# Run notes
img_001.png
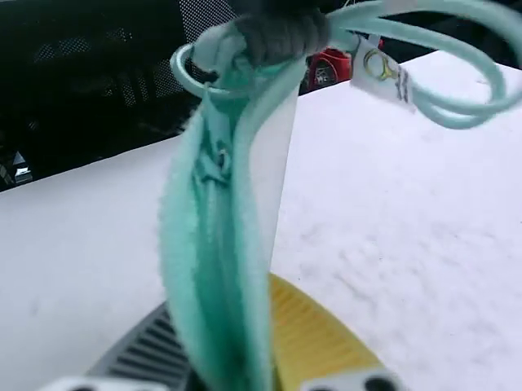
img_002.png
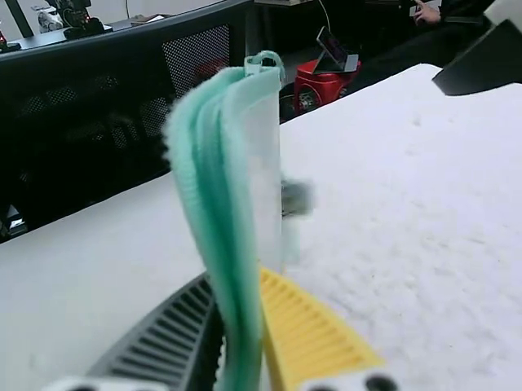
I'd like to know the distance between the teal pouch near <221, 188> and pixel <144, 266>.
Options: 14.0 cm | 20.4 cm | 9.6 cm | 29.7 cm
29.7 cm
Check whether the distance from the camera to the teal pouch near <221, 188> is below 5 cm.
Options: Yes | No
No
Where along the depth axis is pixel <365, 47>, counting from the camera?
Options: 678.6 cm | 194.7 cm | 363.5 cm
194.7 cm
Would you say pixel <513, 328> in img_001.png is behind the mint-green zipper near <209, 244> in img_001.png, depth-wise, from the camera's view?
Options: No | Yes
Yes
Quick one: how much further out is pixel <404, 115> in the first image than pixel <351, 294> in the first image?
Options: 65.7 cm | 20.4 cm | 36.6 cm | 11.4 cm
20.4 cm
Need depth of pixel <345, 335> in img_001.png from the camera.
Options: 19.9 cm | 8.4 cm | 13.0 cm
13.0 cm
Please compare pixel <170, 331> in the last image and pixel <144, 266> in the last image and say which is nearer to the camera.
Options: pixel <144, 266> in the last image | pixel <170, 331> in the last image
pixel <170, 331> in the last image
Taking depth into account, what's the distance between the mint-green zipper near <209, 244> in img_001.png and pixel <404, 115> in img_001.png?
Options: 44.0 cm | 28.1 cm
44.0 cm
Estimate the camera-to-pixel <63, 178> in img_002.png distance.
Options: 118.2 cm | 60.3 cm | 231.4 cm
60.3 cm
